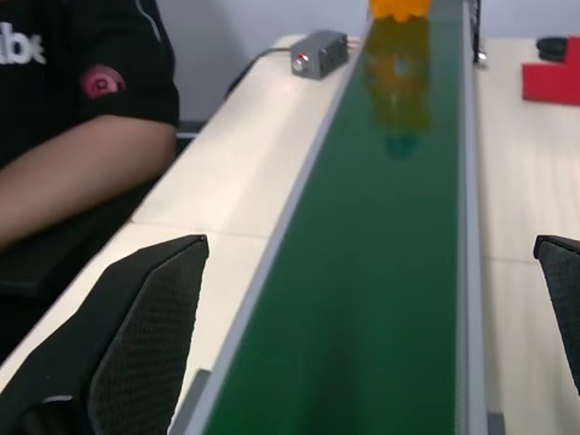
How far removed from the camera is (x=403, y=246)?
204 millimetres

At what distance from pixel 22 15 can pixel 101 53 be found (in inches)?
2.89

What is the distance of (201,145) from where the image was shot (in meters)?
0.482

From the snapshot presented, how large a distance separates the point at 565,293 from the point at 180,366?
7.2 cm

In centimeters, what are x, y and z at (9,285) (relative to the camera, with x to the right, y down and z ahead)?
(-24.6, 6.0, 44.2)

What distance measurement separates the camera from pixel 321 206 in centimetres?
23.4

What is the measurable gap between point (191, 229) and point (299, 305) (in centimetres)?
20.1

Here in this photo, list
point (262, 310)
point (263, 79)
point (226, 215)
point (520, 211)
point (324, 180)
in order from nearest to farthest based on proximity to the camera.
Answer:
point (262, 310) → point (324, 180) → point (520, 211) → point (226, 215) → point (263, 79)

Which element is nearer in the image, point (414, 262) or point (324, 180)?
point (414, 262)

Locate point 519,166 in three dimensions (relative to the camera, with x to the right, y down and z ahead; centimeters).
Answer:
(17.6, -3.9, 35.7)

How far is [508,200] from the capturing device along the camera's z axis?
32.8 cm

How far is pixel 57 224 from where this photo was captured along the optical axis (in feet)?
1.586

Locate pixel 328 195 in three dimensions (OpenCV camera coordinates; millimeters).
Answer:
(19, -11, 240)

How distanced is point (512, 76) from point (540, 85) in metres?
0.037

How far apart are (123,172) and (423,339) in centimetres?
41.1

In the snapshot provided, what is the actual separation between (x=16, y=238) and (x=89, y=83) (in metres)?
0.169

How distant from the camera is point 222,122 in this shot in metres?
0.512

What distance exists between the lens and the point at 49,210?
18.33 inches

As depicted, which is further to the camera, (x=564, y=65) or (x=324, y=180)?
(x=564, y=65)

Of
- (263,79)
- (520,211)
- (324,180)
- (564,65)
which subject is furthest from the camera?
(263,79)

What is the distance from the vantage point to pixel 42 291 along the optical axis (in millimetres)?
443

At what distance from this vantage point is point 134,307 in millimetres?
70

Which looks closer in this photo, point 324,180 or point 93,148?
point 324,180
